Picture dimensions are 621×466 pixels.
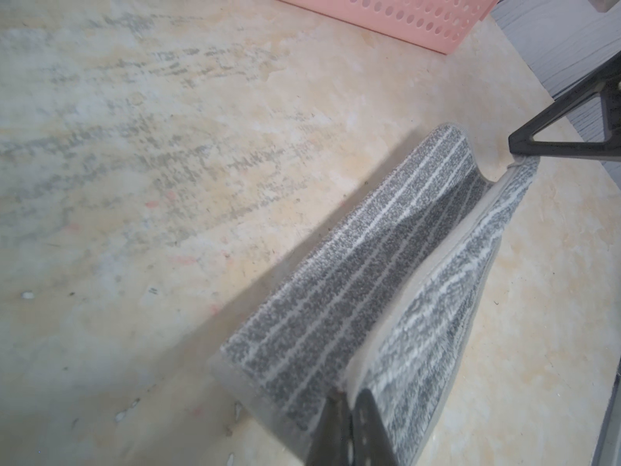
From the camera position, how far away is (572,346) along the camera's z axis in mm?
221

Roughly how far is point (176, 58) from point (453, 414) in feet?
0.96

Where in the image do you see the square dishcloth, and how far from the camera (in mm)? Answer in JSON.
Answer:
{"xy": [343, 290], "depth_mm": 150}

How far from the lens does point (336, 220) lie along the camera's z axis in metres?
0.19

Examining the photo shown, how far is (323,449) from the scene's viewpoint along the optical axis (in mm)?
62

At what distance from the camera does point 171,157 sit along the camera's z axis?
0.17 meters

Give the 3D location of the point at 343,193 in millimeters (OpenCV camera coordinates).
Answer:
(26, -27, 197)

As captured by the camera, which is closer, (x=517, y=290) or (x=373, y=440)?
(x=373, y=440)

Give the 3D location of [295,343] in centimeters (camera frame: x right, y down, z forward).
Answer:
(-0.7, 5.2, 13.0)

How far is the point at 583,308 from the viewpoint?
247 mm

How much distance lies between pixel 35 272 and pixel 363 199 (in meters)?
0.17

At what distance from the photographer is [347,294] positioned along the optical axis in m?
0.15

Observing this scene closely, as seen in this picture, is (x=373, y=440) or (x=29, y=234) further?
(x=29, y=234)

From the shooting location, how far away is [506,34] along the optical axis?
0.48 metres

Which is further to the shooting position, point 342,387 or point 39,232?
point 39,232

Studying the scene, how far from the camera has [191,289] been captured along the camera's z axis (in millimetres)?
143

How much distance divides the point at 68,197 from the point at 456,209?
0.25 meters

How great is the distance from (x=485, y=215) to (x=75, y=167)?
23.2 cm
